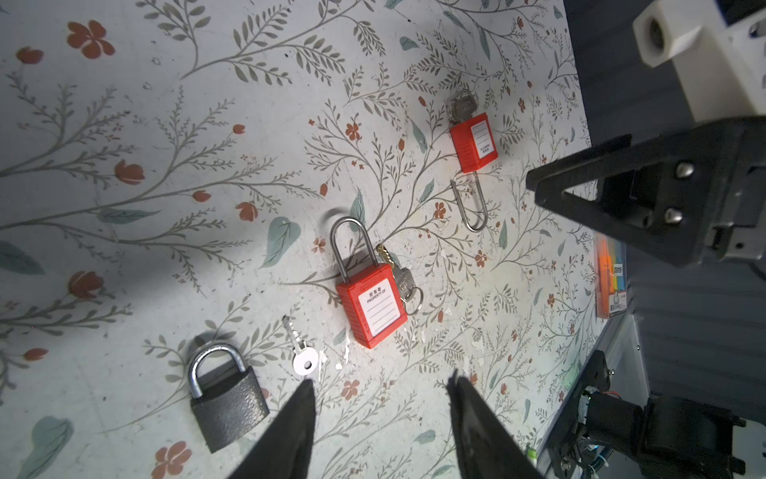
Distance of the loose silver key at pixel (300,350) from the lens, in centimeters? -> about 18.1 cm
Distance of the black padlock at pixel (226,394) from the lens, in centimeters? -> about 14.5 cm
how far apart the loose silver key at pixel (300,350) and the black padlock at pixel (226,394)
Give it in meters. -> about 0.047 m
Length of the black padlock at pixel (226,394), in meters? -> about 0.052 m
